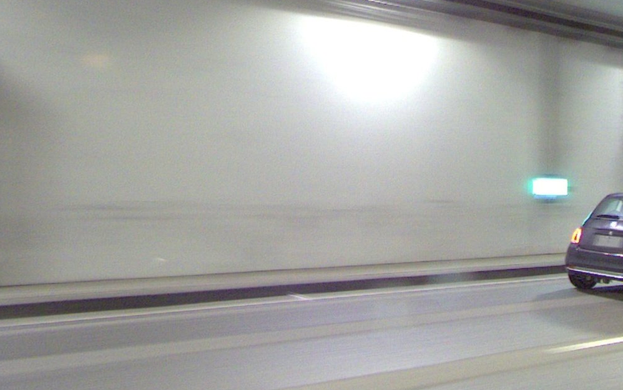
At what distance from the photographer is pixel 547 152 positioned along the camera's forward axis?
12.4 metres

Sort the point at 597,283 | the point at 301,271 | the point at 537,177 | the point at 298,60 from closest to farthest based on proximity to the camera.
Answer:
1. the point at 597,283
2. the point at 301,271
3. the point at 298,60
4. the point at 537,177

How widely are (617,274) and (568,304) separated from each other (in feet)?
2.26

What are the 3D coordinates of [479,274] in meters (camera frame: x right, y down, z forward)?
(2.71, 1.22, 9.76)

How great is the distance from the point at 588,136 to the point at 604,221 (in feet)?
20.1

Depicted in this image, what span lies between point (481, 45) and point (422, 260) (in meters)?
4.23

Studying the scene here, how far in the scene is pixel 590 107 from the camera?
13.0 meters

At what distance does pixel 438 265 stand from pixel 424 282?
2.85ft

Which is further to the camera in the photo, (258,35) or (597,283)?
(258,35)

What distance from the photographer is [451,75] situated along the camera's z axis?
11.2 m

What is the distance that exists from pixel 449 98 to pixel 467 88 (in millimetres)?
500

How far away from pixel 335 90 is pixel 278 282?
11.2ft

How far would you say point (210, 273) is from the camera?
877cm

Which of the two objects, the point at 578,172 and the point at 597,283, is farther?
the point at 578,172

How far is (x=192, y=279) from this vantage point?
8459mm

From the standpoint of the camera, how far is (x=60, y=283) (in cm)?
799

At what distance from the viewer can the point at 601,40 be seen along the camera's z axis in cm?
1320

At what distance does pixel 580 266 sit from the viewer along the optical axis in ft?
25.0

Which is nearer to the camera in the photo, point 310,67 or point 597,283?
point 597,283

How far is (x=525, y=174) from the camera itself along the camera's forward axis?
12.1 metres

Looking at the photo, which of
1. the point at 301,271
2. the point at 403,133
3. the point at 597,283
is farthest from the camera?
the point at 403,133

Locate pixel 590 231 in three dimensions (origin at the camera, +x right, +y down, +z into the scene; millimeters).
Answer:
(3550, 447, 7639)

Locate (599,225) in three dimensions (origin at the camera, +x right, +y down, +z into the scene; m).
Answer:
(3.68, 0.38, 7.66)
